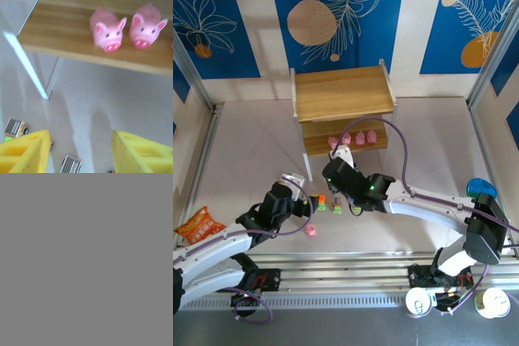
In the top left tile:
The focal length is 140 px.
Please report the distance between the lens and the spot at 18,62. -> 13.6in
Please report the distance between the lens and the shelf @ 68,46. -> 6.4in
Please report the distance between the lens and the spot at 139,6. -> 7.7in
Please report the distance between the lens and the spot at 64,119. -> 11.3in
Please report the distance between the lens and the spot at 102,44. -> 5.9in
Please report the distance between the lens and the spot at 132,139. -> 3.0in
